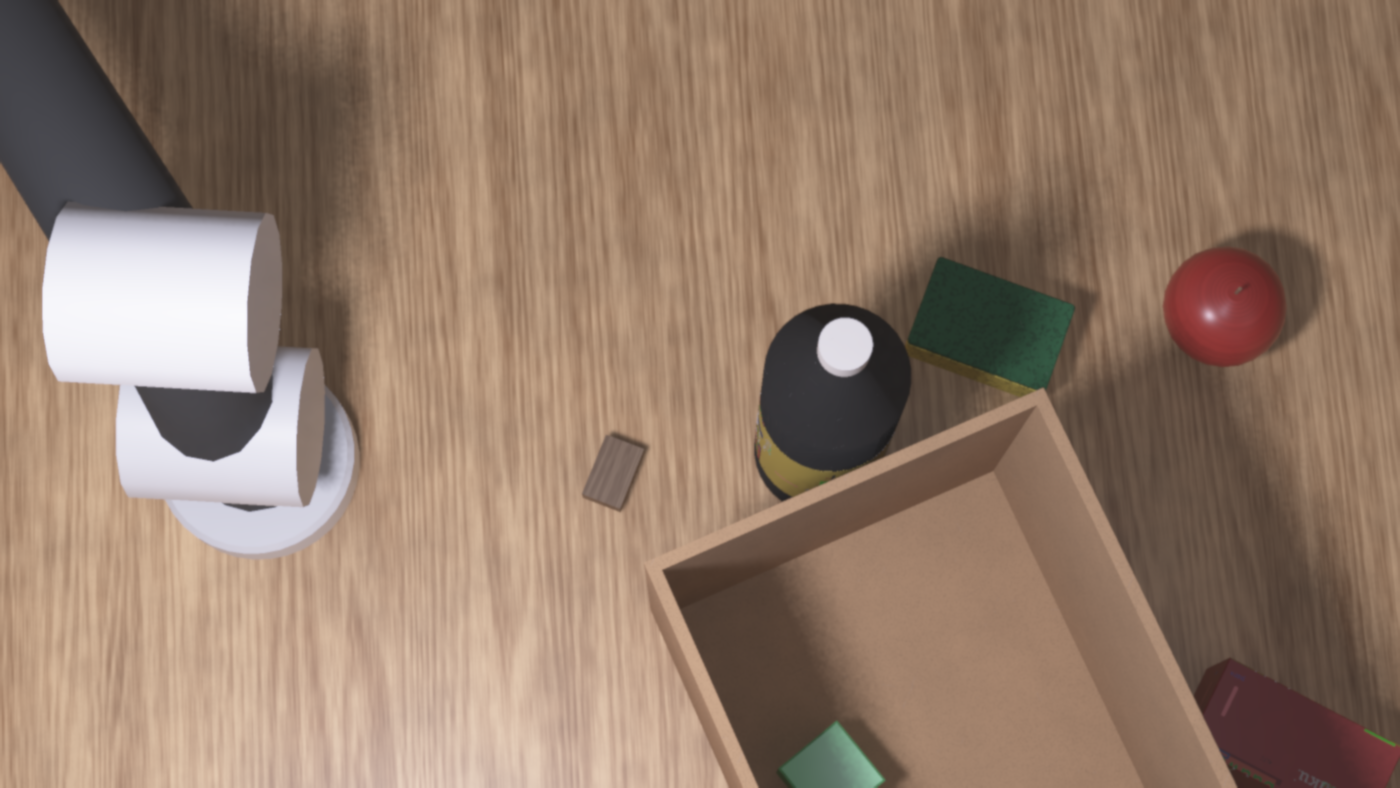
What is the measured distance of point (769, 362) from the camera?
1429mm

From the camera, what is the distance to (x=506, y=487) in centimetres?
165.4

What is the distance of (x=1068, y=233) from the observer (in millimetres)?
1694

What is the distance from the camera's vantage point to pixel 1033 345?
1635 mm

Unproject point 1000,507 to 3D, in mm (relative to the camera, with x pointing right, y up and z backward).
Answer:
(205, -77, -1649)

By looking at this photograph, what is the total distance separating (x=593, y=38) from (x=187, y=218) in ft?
1.569

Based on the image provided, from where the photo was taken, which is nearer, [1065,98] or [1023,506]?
[1023,506]

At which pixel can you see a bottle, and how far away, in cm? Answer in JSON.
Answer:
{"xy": [828, 397], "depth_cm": 139.1}

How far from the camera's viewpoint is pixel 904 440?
65.43 inches

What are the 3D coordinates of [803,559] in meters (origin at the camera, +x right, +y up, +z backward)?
(0.070, -0.112, -1.641)

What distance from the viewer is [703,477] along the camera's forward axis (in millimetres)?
1656

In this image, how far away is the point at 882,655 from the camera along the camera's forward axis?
1628 millimetres

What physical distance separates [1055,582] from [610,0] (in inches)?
20.44

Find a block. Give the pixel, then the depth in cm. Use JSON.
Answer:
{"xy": [613, 473], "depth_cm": 164.0}

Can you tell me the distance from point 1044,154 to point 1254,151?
0.486ft

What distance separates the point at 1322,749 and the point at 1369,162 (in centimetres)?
42.8

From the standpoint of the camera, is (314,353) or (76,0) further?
(76,0)

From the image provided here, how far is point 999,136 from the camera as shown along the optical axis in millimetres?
1709
